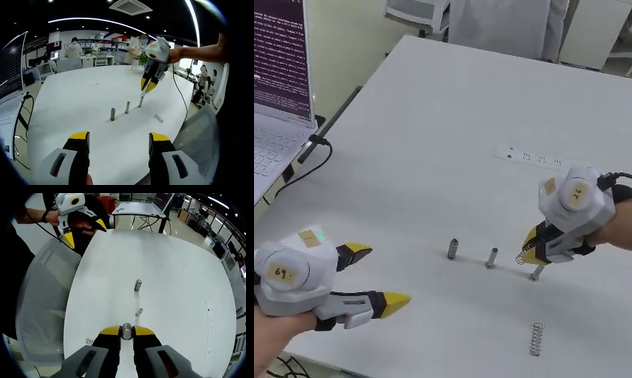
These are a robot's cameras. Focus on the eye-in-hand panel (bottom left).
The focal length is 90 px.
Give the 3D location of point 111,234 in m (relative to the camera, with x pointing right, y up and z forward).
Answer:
(-0.067, 0.285, 0.419)

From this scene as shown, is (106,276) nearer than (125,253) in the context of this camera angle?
Yes

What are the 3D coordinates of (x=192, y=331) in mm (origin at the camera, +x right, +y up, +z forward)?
(249, -161, 199)

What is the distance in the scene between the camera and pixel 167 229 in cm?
184.5

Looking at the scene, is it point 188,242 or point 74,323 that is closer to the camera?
point 74,323

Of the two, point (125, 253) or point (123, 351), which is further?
point (125, 253)

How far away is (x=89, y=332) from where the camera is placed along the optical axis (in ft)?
0.696

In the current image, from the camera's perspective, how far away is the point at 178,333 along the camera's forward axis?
0.203m

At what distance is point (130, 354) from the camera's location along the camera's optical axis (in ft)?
0.606

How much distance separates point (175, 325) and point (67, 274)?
441mm

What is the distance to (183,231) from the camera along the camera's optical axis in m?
2.083

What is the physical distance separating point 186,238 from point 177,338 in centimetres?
292.0

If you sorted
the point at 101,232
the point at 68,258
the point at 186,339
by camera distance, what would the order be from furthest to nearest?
1. the point at 101,232
2. the point at 68,258
3. the point at 186,339

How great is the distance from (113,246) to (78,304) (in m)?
0.289

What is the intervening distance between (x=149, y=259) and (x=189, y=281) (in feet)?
0.671

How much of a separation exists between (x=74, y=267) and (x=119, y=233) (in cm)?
30.2

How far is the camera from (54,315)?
0.815ft

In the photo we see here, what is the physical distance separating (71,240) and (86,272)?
159 millimetres

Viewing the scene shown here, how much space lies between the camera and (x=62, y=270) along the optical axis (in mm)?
275

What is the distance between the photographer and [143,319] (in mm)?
231

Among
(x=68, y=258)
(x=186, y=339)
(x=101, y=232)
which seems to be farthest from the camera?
(x=101, y=232)

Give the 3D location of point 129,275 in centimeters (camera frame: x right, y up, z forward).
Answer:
(2.1, 3.5, 29.6)

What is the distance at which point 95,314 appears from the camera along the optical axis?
23.8 cm
